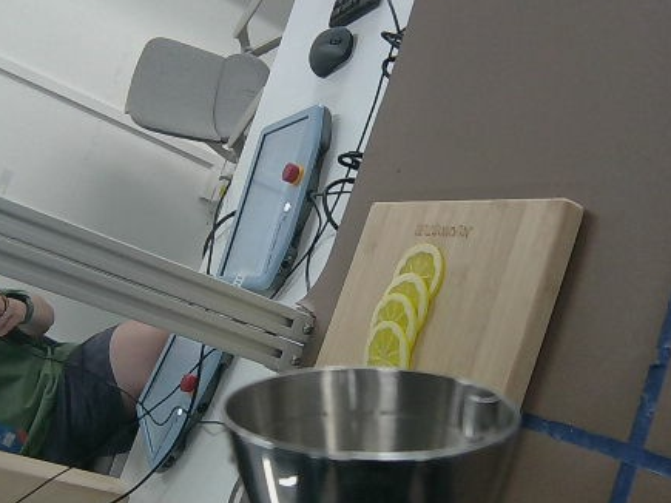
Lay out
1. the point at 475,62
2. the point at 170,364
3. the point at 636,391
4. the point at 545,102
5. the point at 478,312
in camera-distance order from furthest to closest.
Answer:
the point at 170,364 → the point at 475,62 → the point at 545,102 → the point at 478,312 → the point at 636,391

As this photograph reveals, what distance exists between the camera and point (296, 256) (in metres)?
1.049

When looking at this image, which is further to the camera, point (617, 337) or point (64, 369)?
point (64, 369)

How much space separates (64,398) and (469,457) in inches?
59.39

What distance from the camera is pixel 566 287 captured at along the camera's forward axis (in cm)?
46.5

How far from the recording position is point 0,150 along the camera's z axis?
2.379 metres

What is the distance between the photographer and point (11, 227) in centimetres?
57.4

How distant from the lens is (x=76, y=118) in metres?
2.501

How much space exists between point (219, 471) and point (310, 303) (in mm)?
407

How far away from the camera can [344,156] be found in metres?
0.824

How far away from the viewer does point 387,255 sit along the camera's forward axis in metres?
0.622

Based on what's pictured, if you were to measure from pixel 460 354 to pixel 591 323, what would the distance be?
9.6 cm

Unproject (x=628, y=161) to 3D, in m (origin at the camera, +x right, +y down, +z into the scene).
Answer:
(0.184, -0.056, 0.461)

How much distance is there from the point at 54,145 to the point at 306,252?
175.0cm

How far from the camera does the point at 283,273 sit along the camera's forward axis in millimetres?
1054

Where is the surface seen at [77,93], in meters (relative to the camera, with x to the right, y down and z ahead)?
(-0.900, -0.552, 2.490)

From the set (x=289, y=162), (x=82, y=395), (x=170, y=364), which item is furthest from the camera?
(x=82, y=395)

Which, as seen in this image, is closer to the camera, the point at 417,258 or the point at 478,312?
the point at 478,312

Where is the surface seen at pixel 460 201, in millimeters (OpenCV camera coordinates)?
(102, -41, 596)

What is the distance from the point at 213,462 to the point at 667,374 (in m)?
0.777

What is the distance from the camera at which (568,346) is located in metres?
0.447

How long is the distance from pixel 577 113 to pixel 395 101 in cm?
26.5

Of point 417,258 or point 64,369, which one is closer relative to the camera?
point 417,258
